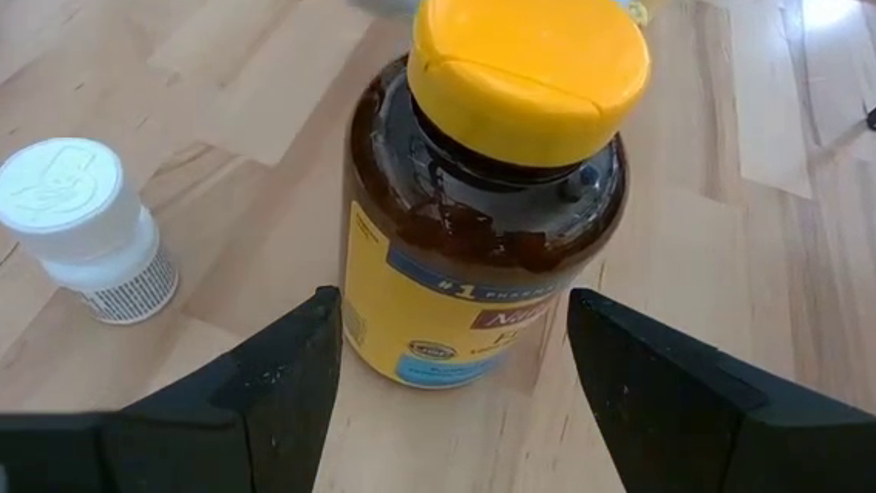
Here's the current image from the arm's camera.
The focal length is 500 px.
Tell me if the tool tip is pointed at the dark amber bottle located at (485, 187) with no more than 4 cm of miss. Yes.
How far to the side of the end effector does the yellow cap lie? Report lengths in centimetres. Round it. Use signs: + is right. 1
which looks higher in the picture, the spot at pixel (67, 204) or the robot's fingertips The spot at pixel (67, 204).
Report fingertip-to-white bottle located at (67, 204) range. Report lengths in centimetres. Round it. 11
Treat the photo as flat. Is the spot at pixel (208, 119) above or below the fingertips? Above.
